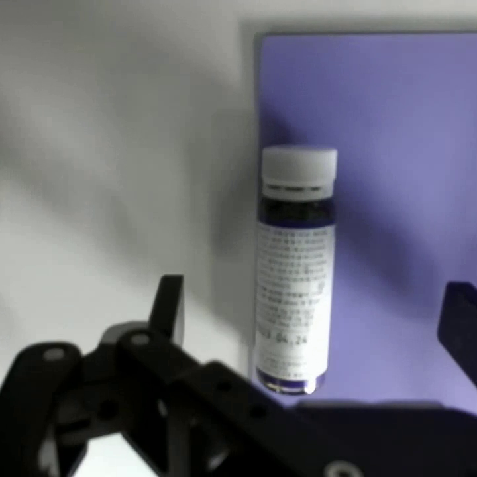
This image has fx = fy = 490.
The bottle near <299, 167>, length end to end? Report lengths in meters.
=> Probably 0.075 meters.
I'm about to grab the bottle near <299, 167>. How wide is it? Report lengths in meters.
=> Around 0.022 meters across.
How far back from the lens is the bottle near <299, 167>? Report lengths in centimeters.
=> Roughly 13.4 centimeters from the viewpoint.
